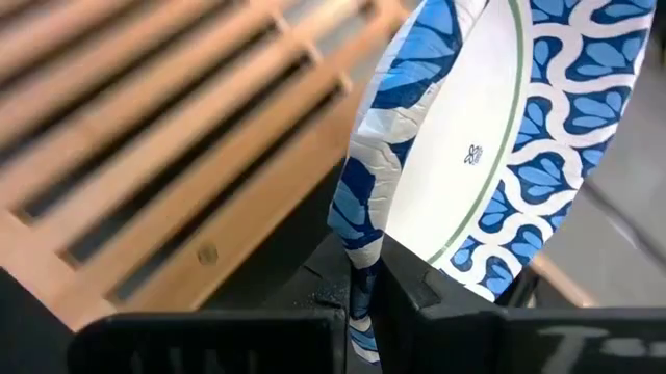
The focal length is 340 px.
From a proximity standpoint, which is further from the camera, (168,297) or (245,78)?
(245,78)

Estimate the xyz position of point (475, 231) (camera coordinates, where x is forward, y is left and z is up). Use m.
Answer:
(0.185, -0.078, -0.024)

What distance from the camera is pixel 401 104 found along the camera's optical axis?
70 millimetres

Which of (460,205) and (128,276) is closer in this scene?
(128,276)

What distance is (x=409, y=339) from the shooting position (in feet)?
0.21

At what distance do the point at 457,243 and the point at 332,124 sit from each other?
0.09m

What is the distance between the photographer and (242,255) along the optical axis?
16.6cm

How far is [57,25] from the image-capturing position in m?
0.16

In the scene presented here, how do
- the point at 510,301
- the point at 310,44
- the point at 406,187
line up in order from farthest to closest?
the point at 510,301
the point at 310,44
the point at 406,187

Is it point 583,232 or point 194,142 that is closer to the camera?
point 194,142

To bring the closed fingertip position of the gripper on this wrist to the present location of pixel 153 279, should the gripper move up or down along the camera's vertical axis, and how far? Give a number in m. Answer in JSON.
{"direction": "down", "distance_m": 0.024}

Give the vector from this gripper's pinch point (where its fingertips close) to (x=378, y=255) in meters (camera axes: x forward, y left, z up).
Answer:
(-0.027, 0.000, 0.002)

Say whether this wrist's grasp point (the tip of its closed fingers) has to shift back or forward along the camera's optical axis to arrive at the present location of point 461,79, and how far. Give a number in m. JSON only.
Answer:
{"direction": "forward", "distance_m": 0.034}

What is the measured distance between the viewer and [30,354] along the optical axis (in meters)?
0.27

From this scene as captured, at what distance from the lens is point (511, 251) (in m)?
0.18

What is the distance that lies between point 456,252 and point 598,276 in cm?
35.1

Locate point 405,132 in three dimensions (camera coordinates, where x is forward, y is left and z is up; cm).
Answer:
(7.1, -1.5, 1.1)

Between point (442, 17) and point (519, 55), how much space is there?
0.12 meters

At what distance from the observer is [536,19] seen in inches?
6.20

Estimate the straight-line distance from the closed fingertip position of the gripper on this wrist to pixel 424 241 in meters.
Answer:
0.06

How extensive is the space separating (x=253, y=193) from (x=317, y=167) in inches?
1.46

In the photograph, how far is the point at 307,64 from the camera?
196mm

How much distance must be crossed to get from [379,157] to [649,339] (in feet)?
0.16

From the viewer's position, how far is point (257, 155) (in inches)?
7.05

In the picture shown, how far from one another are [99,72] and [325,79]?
0.11 m

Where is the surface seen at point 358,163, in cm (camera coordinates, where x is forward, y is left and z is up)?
(7.3, -0.6, 0.5)

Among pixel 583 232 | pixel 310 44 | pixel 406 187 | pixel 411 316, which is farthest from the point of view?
pixel 583 232
